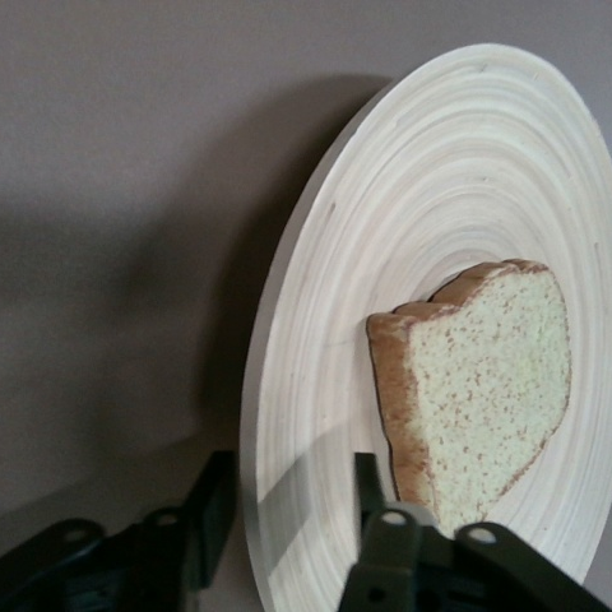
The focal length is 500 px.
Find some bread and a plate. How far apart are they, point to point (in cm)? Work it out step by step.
Bread: at (471, 362), depth ~ 22.2 cm
Plate: at (477, 162), depth ~ 22.9 cm
Offset across the image ~ 9.2 cm
Depth offset = 22.9 - 22.2 = 0.7 cm
Straight-line distance = sqrt(offset across the image**2 + depth offset**2) = sqrt(9.2**2 + 0.7**2) = 9.2 cm
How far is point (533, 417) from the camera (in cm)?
26.5
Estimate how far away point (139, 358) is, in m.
0.16
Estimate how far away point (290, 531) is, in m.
0.15
